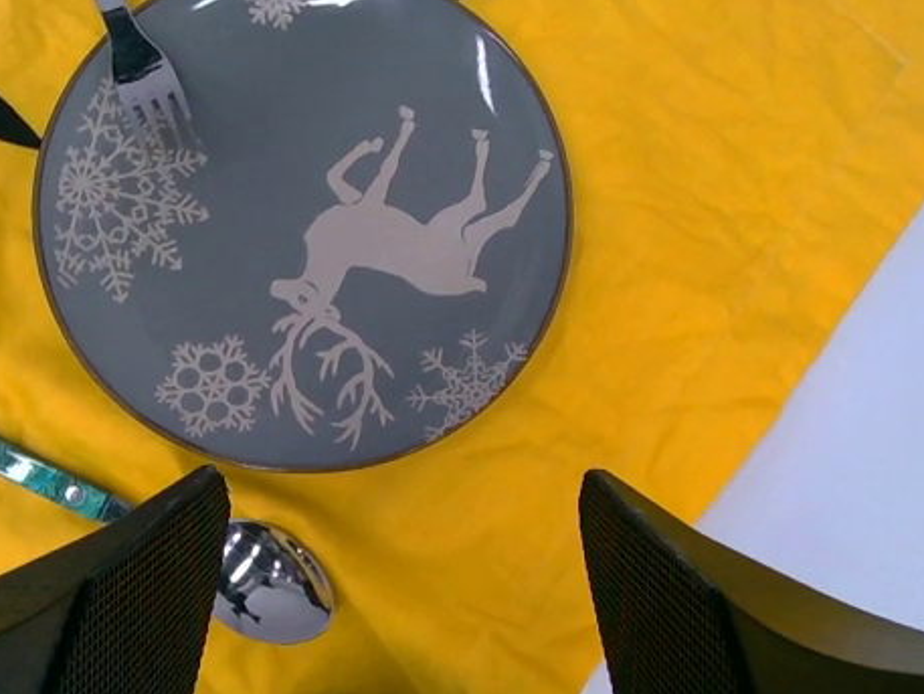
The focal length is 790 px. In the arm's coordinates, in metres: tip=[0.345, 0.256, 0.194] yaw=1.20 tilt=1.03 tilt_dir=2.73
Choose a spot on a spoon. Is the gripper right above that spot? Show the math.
Spoon: pixel (273, 589)
Where the gripper would land: (377, 500)
Error right in the picture ≈ -0.039 m
Error up in the picture ≈ -0.033 m
Picture right, in the arm's axes = (cos(yaw), sin(yaw)) = (cos(1.20), sin(1.20)) = (0.362, 0.932)
Picture up, in the arm's axes = (-sin(yaw), cos(yaw)) = (-0.932, 0.362)
Move = error right × picture right + error up × picture up = -0.039 × (0.362, 0.932) + (-0.033) × (-0.932, 0.362) = (0.017, -0.048) m
New position = tip + move = (0.345, 0.256) + (0.017, -0.048) = (0.362, 0.208) m
Distance to move = √(0.017² + (-0.048)²) = 0.051 m
Lined up (within 0.02 m)? 0.051 ≥ 0.02, so no
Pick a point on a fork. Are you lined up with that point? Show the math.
Fork: pixel (148, 83)
Where the gripper would land: (377, 500)
Error right in the picture ≈ -0.096 m
Error up in the picture ≈ 0.167 m
Picture right, in the arm's axes = (cos(yaw), sin(yaw)) = (cos(1.20), sin(1.20)) = (0.362, 0.932)
Picture up, in the arm's axes = (-sin(yaw), cos(yaw)) = (-0.932, 0.362)
Move = error right × picture right + error up × picture up = -0.096 × (0.362, 0.932) + 0.167 × (-0.932, 0.362) = (-0.190, -0.029) m
New position = tip + move = (0.345, 0.256) + (-0.190, -0.029) = (0.155, 0.227) m
Distance to move = √((-0.190)² + (-0.029)²) = 0.192 m
Lined up (within 0.02 m)? 0.192 ≥ 0.02, so no
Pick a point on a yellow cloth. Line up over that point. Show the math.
Yellow cloth: pixel (767, 83)
Where the gripper would land: (377, 500)
Error right in the picture ≈ 0.172 m
Error up in the picture ≈ 0.186 m
Picture right, in the arm's axes = (cos(yaw), sin(yaw)) = (cos(1.20), sin(1.20)) = (0.362, 0.932)
Picture up, in the arm's axes = (-sin(yaw), cos(yaw)) = (-0.932, 0.362)
Move = error right × picture right + error up × picture up = 0.172 × (0.362, 0.932) + 0.186 × (-0.932, 0.362) = (-0.111, 0.228) m
New position = tip + move = (0.345, 0.256) + (-0.111, 0.228) = (0.234, 0.484) m
Distance to move = √((-0.111)² + 0.228²) = 0.254 m
Lined up already (within 0.02 m)? 0.254 ≥ 0.02, so no
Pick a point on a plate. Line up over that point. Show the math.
Plate: pixel (310, 286)
Where the gripper would land: (377, 500)
Error right in the picture ≈ -0.029 m
Error up in the picture ≈ 0.086 m
Picture right, in the arm's axes = (cos(yaw), sin(yaw)) = (cos(1.20), sin(1.20)) = (0.362, 0.932)
Picture up, in the arm's axes = (-sin(yaw), cos(yaw)) = (-0.932, 0.362)
Move = error right × picture right + error up × picture up = -0.029 × (0.362, 0.932) + 0.086 × (-0.932, 0.362) = (-0.091, 0.004) m
New position = tip + move = (0.345, 0.256) + (-0.091, 0.004) = (0.254, 0.260) m
Distance to move = √((-0.091)² + 0.004²) = 0.091 m
Lined up already (within 0.02 m)? 0.091 ≥ 0.02, so no
